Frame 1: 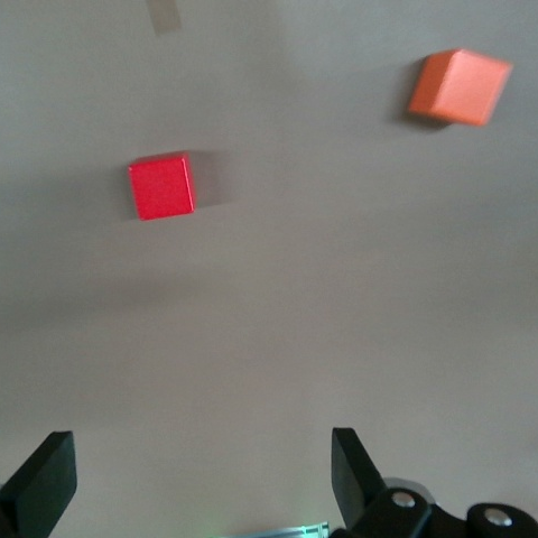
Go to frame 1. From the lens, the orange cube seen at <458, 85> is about three hundred fifty millimetres away.
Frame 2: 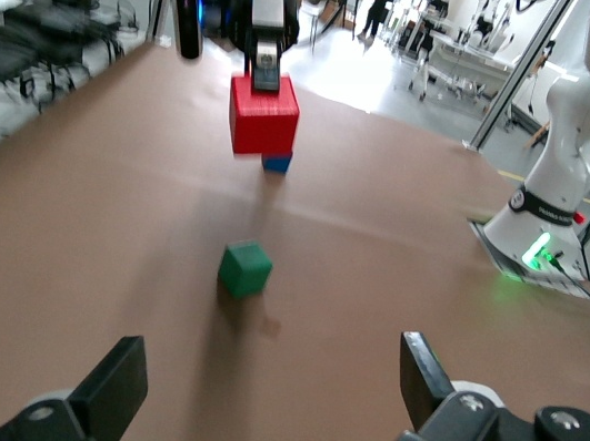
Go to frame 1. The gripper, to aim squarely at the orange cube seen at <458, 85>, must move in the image up.
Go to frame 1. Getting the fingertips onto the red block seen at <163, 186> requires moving fifty millimetres to the left, one hundred eighteen millimetres up and two hundred seventeen millimetres forward.
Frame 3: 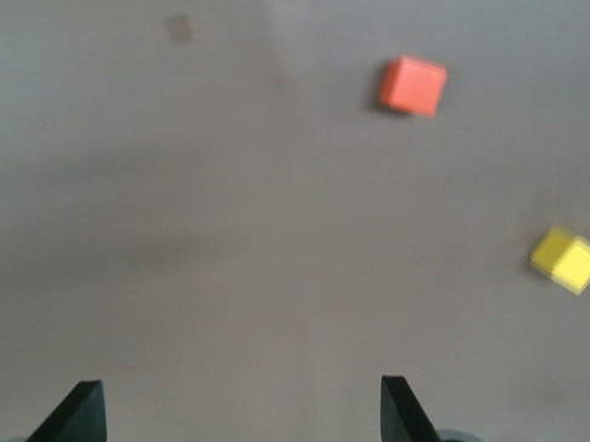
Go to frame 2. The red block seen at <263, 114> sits one hundred ninety-eight millimetres from the gripper's fingertips.
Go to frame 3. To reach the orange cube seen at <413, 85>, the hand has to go right.
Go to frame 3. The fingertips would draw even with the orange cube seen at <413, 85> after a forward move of three hundred thirty-six millimetres.
